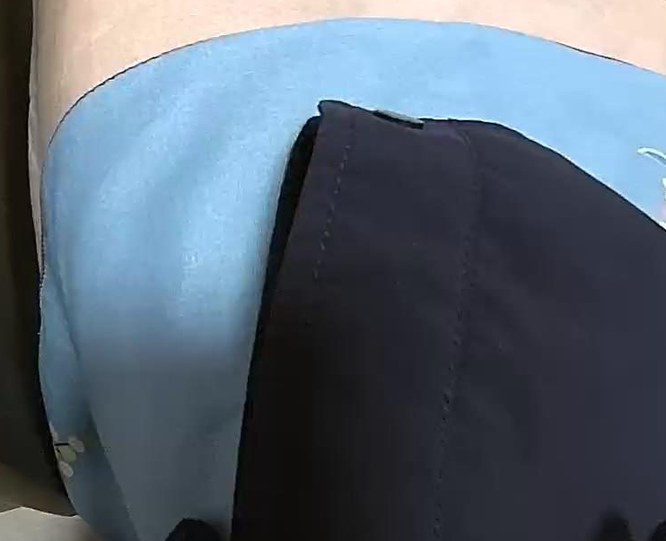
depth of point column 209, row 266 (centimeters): 12
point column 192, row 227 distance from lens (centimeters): 12
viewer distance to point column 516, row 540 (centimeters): 9
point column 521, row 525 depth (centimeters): 9
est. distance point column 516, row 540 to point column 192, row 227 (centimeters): 10
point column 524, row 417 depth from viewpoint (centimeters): 10
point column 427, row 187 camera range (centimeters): 11
